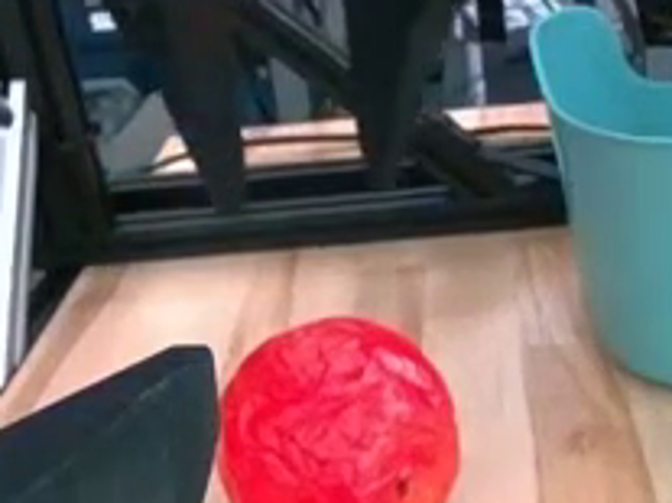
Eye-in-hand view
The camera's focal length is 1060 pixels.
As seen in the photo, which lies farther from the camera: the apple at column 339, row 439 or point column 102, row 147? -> Checking the apple at column 339, row 439 against point column 102, row 147, the farther from the camera turns out to be point column 102, row 147.
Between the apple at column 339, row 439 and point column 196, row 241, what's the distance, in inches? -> The Euclidean distance from the apple at column 339, row 439 to point column 196, row 241 measures 11.0 inches.
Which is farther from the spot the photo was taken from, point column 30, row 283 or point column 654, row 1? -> Of point column 30, row 283 and point column 654, row 1, the more distant from the viewpoint is point column 30, row 283.
